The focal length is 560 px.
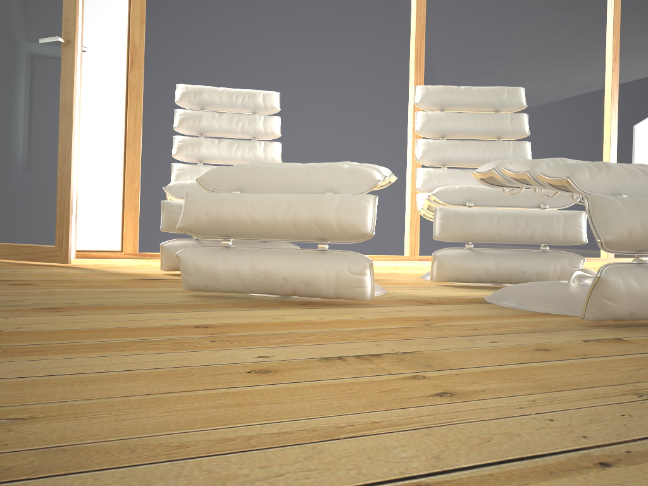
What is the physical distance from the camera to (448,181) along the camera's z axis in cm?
268

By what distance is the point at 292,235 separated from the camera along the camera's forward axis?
1528 millimetres

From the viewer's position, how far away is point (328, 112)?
3.70 metres

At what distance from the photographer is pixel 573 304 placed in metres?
1.47

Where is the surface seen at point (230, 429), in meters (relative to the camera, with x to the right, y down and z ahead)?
(-0.09, 0.20, 0.56)

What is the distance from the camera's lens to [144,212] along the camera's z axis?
3270 mm

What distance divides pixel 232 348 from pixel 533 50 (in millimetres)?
4159

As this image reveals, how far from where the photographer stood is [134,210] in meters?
3.23

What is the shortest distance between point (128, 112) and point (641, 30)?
428cm

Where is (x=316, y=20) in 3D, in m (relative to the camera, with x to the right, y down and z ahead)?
(-0.05, -1.34, 3.67)

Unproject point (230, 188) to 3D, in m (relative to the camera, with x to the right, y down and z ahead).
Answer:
(-0.28, -0.11, 1.68)

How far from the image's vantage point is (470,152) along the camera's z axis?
2740 millimetres

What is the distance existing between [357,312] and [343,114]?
8.38 ft

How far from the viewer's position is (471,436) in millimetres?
563

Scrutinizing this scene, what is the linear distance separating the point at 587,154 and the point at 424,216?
2.65m

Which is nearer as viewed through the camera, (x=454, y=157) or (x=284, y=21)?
(x=454, y=157)

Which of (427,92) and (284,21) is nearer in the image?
(427,92)

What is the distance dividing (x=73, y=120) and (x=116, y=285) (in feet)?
3.41

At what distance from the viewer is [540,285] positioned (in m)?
1.65

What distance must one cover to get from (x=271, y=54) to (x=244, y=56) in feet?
0.57

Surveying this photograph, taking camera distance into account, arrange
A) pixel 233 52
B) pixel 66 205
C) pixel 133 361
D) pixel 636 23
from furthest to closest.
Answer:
pixel 636 23, pixel 233 52, pixel 66 205, pixel 133 361

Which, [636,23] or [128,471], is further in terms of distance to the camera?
[636,23]

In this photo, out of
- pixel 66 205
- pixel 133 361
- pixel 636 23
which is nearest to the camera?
pixel 133 361
